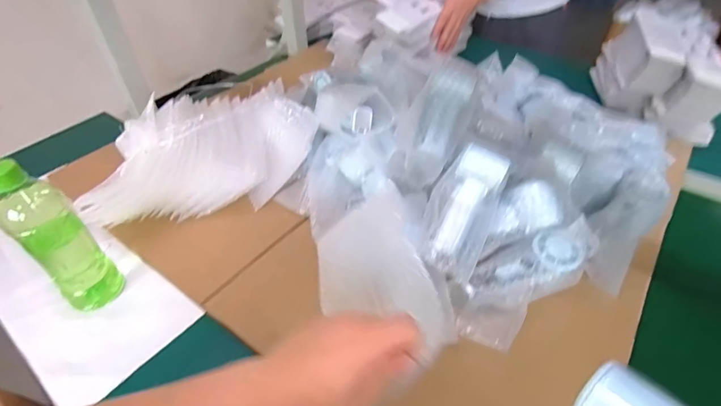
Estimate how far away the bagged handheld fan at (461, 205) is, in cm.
50.3
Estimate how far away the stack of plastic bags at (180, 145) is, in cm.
65.1
